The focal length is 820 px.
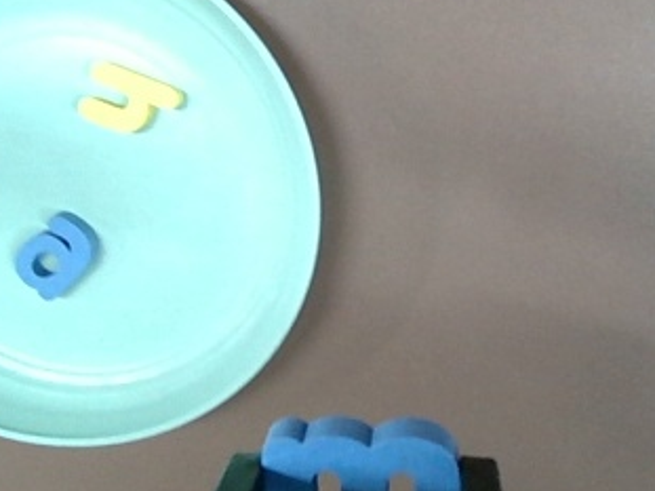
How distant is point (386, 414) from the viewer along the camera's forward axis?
357 millimetres

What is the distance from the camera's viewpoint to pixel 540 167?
321 mm

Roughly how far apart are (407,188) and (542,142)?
2.25 inches

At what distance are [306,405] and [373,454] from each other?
21.8cm

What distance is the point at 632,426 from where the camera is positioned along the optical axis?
0.35 meters

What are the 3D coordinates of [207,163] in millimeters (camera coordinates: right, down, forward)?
(-46, -32, 326)

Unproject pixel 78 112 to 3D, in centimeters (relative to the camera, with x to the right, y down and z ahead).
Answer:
(-9.5, -5.2, 32.5)

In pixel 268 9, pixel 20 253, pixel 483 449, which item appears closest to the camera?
pixel 268 9

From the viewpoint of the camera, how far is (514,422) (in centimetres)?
35.3

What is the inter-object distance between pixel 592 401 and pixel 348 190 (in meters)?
0.14

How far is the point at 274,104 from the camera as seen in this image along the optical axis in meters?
0.30

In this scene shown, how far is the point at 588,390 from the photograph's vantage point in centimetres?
34.7

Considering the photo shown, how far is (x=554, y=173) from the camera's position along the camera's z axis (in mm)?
322

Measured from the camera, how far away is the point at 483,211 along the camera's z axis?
32.8 centimetres

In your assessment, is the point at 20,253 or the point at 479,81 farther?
the point at 20,253

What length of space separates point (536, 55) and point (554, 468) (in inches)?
7.14

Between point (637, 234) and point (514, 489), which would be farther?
point (514, 489)

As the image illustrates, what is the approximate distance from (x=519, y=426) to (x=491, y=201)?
0.336 feet

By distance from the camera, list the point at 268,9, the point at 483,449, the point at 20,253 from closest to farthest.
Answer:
the point at 268,9 → the point at 20,253 → the point at 483,449

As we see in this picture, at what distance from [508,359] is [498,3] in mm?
148

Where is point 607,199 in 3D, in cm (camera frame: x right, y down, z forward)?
(11.4, -1.9, 32.3)

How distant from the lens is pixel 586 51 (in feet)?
1.01

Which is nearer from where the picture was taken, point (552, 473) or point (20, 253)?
point (20, 253)
